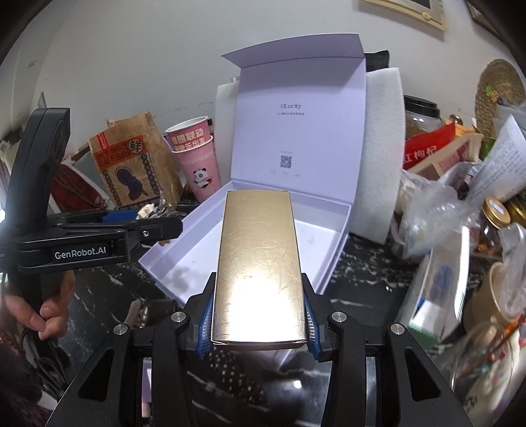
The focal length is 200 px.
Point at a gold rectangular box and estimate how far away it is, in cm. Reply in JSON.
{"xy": [258, 297], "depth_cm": 9.1}
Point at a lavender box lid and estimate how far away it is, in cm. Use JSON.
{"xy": [300, 108], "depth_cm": 26.2}
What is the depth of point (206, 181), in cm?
39.7
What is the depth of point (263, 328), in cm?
8.1
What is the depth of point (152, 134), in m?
0.340
